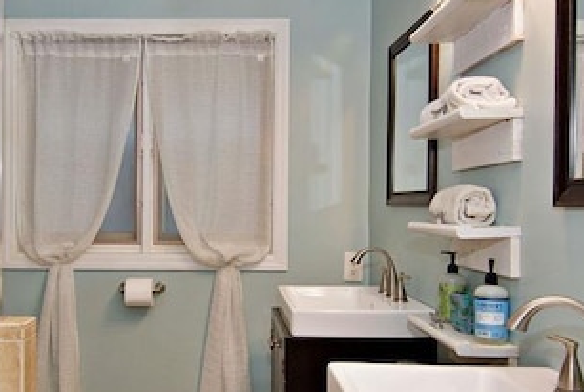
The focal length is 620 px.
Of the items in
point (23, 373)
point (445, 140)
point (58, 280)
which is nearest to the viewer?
point (23, 373)

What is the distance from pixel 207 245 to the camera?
2.62 m

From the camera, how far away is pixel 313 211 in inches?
108

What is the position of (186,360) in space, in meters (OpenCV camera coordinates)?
(-0.47, 0.72, 2.65)

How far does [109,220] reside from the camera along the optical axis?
2.69m

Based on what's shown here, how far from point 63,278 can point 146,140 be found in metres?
0.69

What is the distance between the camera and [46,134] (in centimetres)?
256

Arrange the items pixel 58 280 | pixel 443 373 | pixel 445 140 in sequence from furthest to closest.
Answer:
1. pixel 58 280
2. pixel 445 140
3. pixel 443 373

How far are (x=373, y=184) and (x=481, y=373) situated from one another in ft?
4.84

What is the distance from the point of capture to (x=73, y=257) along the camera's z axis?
255 cm

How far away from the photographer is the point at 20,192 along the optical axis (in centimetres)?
257

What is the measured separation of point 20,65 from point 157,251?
3.25ft

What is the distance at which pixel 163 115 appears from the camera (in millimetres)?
2619

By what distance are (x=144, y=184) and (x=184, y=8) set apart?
77cm

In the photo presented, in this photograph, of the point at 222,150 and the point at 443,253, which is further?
the point at 222,150

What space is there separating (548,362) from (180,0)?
2039 mm

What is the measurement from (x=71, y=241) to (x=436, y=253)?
1486 mm

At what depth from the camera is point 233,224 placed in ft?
8.66

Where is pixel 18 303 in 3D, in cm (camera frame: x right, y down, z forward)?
(-120, 47, 260)

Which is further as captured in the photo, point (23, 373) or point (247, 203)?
point (247, 203)

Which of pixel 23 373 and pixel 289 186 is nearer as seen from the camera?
pixel 23 373

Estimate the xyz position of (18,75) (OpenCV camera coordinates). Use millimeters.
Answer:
(-1180, -517, 2590)

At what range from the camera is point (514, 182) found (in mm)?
1575
